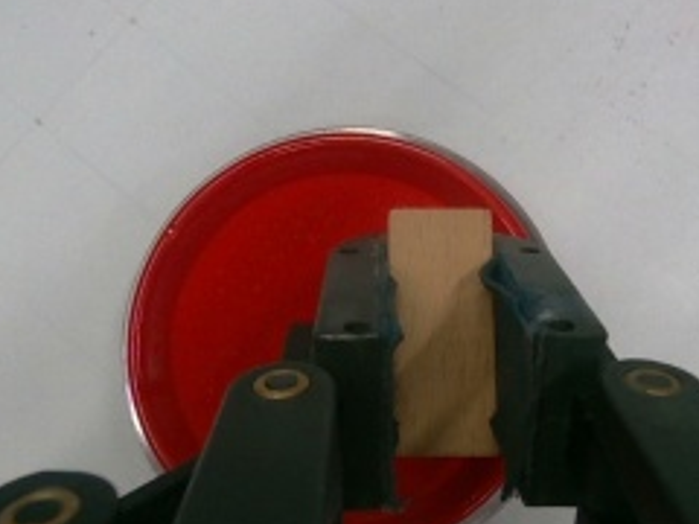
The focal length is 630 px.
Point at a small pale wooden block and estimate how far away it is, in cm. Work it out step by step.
Position in the image: (438, 237)
Edges: (439, 209), (445, 454)
Span in pixels = √((445 − 439)² + (454 − 209)²) = 245 px
Real span ≈ 3.8 cm
Distance = focal length × real span / span in pixels = 630 × 3.8 / 245 = 9.8 cm
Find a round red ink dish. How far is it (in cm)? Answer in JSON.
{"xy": [304, 193], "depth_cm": 11.7}
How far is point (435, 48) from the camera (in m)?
0.133
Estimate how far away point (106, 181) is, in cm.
13.3
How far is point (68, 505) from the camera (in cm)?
6.1
